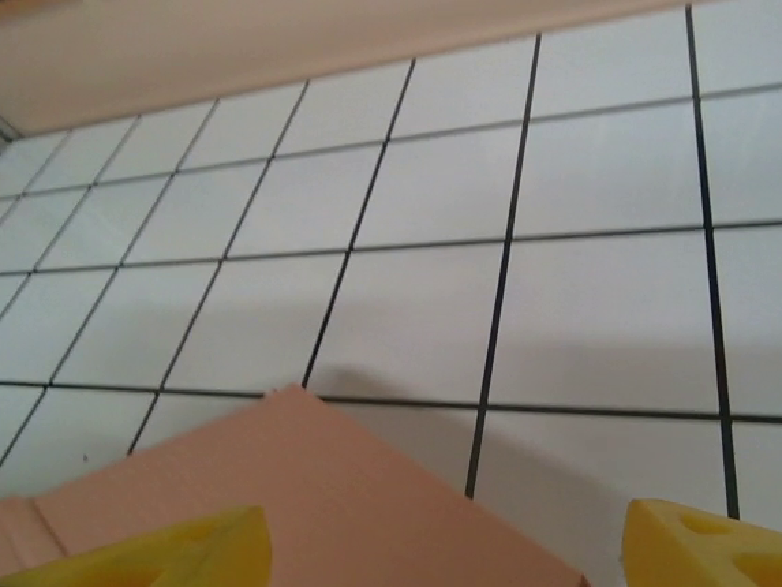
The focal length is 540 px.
The gripper is lined up with the box at 392,565 once it moves 1.4 centimetres to the left and 6.4 centimetres down.
The fingertips would draw level with the box at 392,565 after a forward move of 4.6 centimetres.
